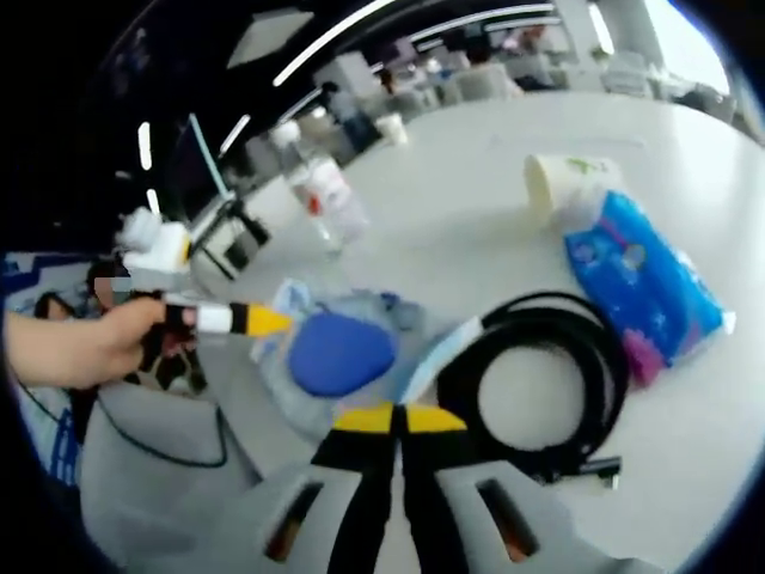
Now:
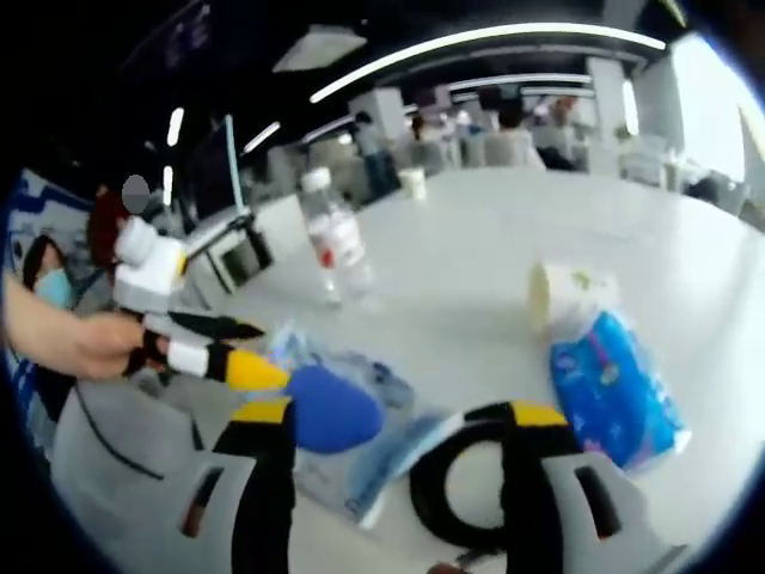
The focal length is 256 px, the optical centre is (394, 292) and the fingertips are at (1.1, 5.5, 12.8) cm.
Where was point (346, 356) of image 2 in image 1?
[351, 295]
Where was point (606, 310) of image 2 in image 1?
[612, 189]
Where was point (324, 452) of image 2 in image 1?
[340, 394]
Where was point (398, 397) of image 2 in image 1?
[409, 320]
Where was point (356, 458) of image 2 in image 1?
[374, 391]
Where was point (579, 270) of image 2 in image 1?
[574, 157]
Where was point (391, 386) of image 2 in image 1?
[401, 312]
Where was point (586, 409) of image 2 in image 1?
[617, 298]
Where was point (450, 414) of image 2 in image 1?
[465, 323]
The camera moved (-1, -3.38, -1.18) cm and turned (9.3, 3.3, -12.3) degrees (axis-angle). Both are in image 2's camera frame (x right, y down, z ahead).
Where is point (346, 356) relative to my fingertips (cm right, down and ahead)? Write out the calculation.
Match in image 1: (351, 295)
Lens distortion: too large to triangulate
Depth by eye ≈ 24.9 cm
Right of the camera ≈ -4.9 cm
Down from the camera ≈ 6.5 cm
Offset = (right, down, depth) − fingertips = (-4.9, 6.5, 24.9) − (1.1, 5.5, 12.8) = (-6.0, 1.0, 12.1) cm
Between the fingers? no
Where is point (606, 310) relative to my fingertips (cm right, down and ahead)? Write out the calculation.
Match in image 1: (612, 189)
Lens distortion: too large to triangulate
Depth by eye ≈ 16.4 cm
Right of the camera ≈ 18.3 cm
Down from the camera ≈ 1.5 cm
Offset = (right, down, depth) − fingertips = (18.3, 1.5, 16.4) − (1.1, 5.5, 12.8) = (17.2, -4.0, 3.6) cm
Between the fingers? no
